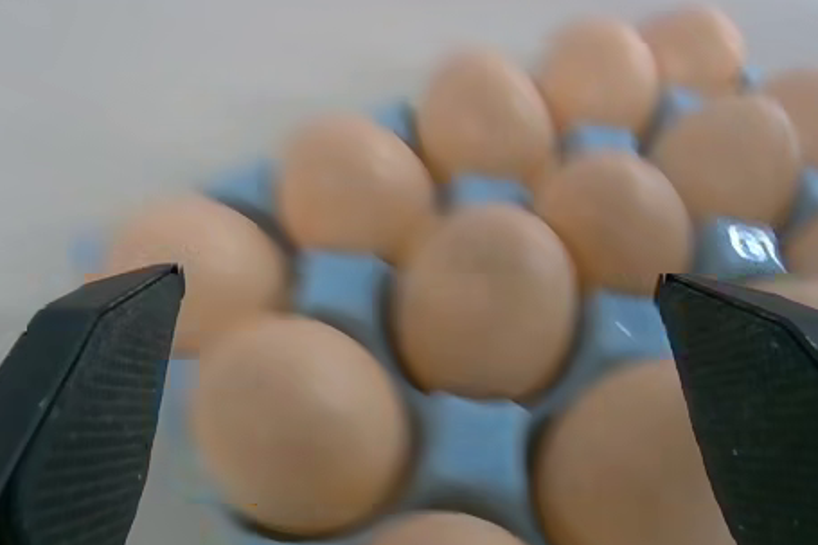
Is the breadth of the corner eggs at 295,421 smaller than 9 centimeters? yes
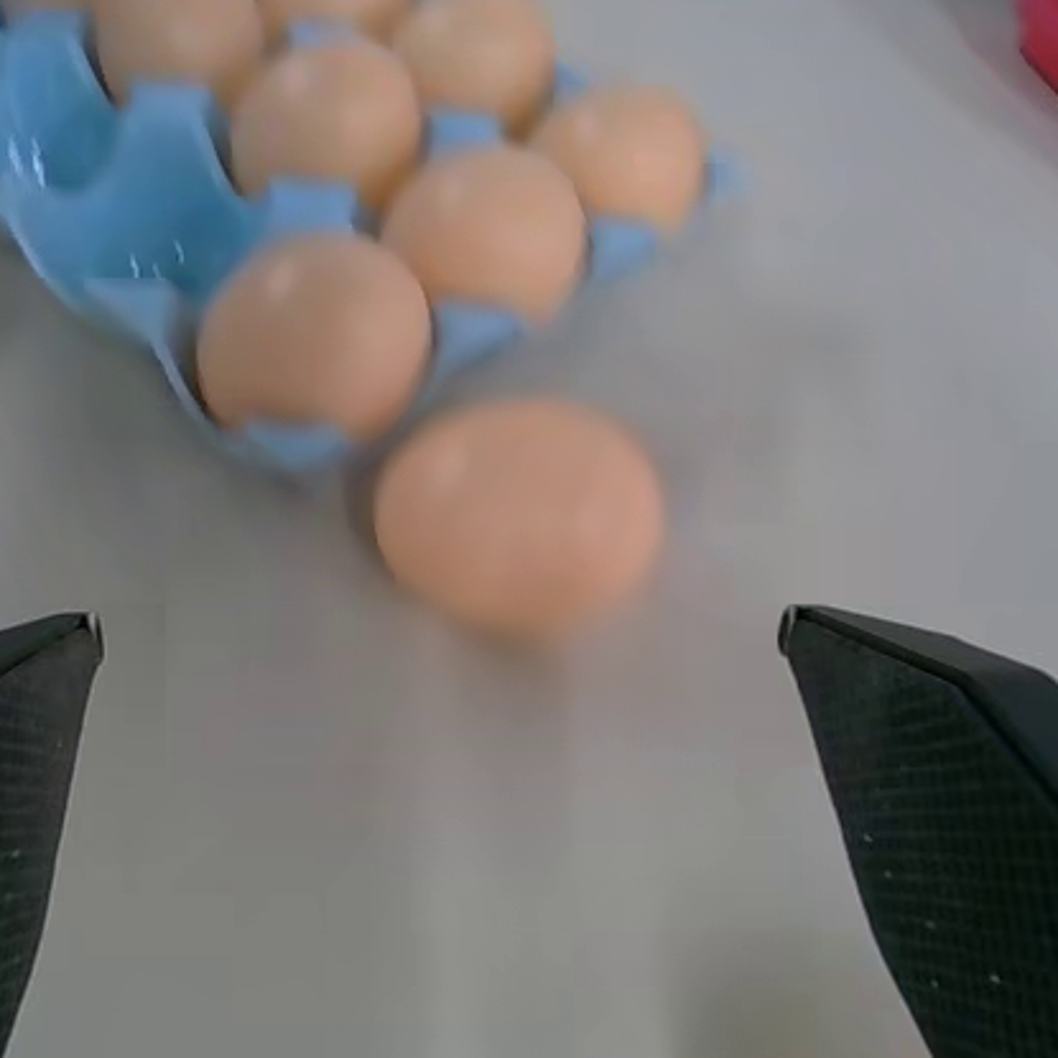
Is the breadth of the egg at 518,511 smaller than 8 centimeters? yes
